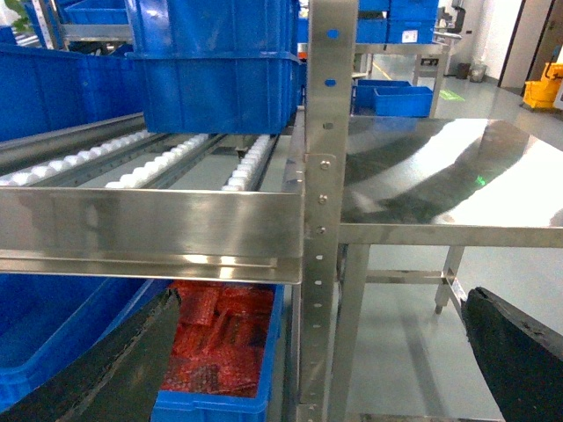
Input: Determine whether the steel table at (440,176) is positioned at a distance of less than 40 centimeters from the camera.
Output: No.
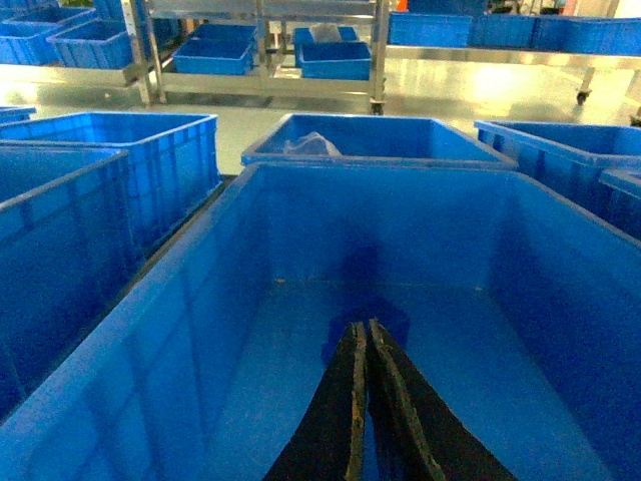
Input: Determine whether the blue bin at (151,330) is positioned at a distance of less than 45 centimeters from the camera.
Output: Yes.
